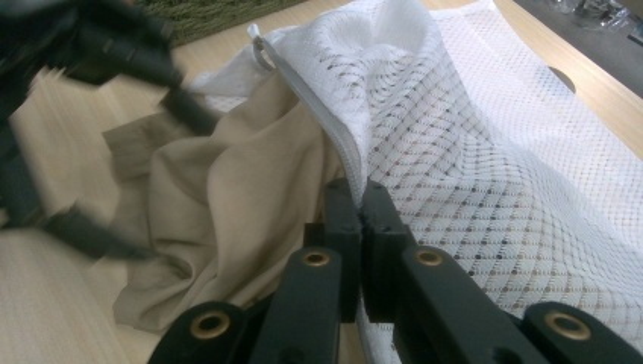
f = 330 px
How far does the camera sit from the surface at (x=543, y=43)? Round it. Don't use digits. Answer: Forty centimetres
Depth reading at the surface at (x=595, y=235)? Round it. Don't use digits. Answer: Twenty-six centimetres
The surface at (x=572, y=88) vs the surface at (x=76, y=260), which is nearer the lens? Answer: The surface at (x=76, y=260)
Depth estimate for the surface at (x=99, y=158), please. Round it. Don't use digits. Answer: Twenty-three centimetres
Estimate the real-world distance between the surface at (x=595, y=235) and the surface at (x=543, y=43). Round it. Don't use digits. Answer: Twenty-six centimetres
